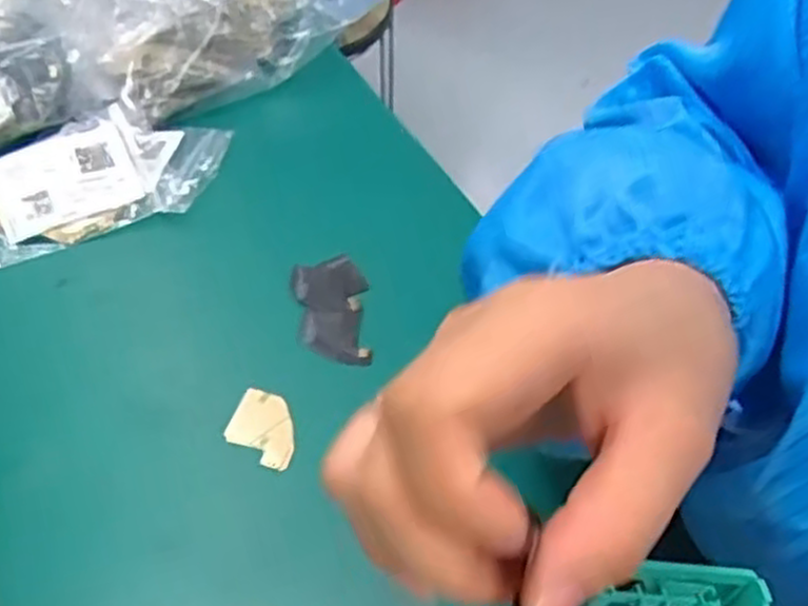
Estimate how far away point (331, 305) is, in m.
0.425
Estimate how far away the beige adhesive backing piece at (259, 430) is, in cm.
38.2
